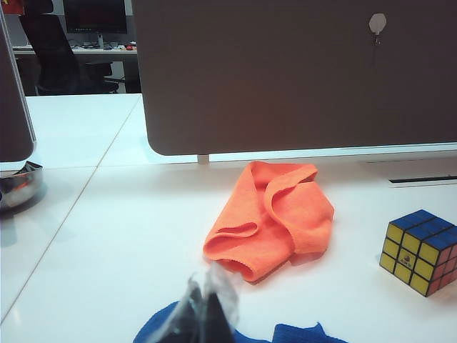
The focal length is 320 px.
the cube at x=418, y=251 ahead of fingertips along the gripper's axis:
18cm.
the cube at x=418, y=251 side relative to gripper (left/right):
Right.
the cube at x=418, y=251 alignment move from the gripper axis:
Right by 19cm and down by 15cm.
